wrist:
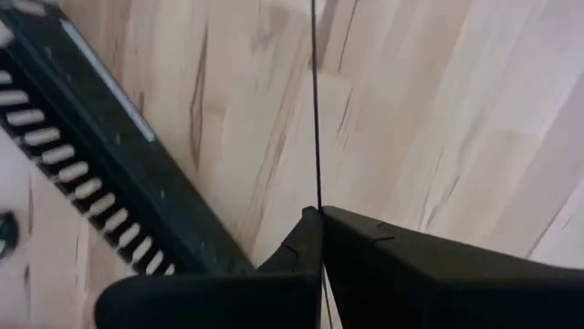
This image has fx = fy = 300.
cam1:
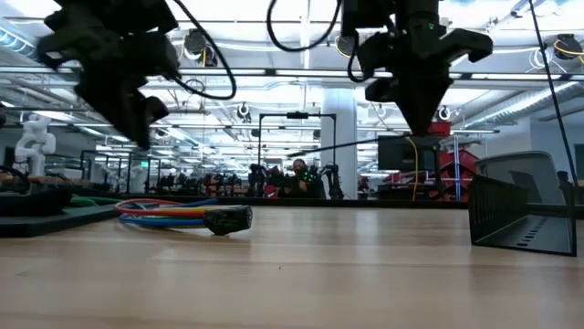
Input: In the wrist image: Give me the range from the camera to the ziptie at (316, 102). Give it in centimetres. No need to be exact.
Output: 20
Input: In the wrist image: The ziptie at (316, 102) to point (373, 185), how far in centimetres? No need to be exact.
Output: 7
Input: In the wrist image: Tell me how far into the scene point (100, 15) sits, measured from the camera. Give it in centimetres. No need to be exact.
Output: 19
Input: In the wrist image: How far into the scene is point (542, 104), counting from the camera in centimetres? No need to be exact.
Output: 20
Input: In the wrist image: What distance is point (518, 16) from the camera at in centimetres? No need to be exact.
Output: 18
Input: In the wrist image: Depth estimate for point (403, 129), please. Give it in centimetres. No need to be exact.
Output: 20
